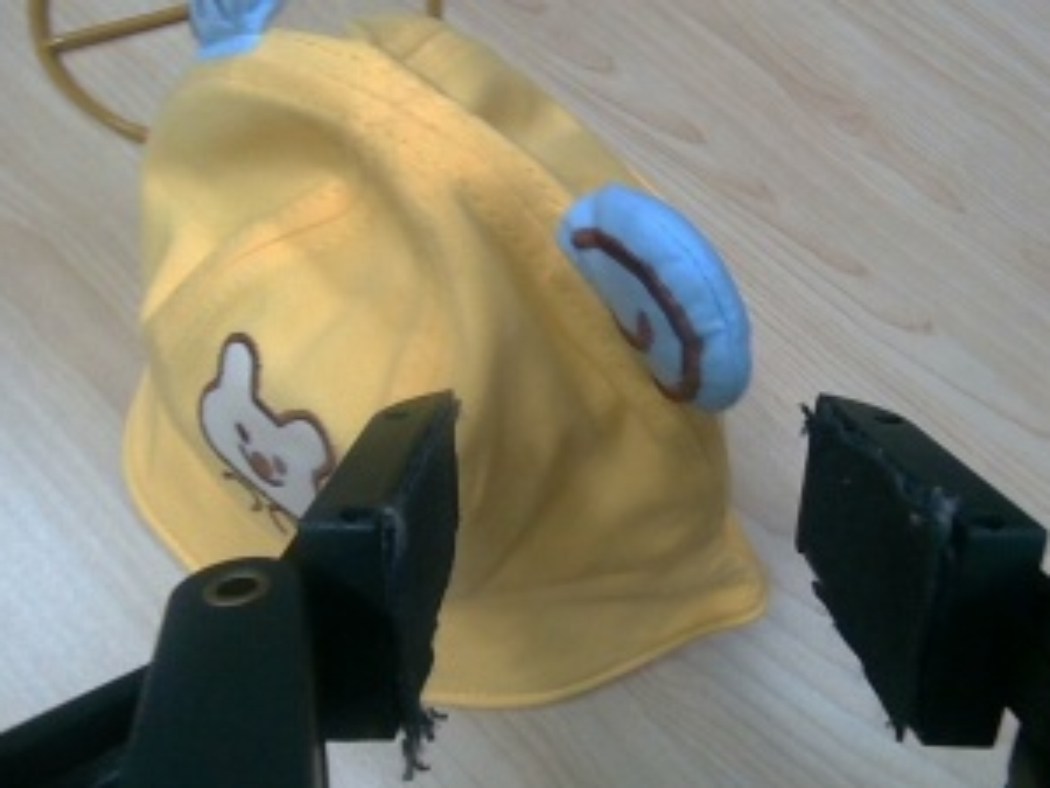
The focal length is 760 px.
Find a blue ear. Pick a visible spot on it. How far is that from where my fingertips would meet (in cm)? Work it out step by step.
Where the fingertips would meet: pixel (614, 478), depth ≈ 11.2 cm
Blue ear: pixel (635, 250), depth ≈ 12.0 cm
Forward = object depth − fingertip depth = 12.0 − 11.2 = 0.8 cm
Right of the fingertips ≈ 0.4 cm
Down from the fingertips ≈ -3.5 cm
Total distance = √(forward² + right² + down²) = √(0.8² + 0.4² + (-3.5)²) = 3.6 cm
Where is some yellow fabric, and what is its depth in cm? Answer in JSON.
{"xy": [369, 166], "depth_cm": 14.3}
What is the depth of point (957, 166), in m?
0.32
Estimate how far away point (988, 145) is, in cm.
32.9
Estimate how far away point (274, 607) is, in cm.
6.7
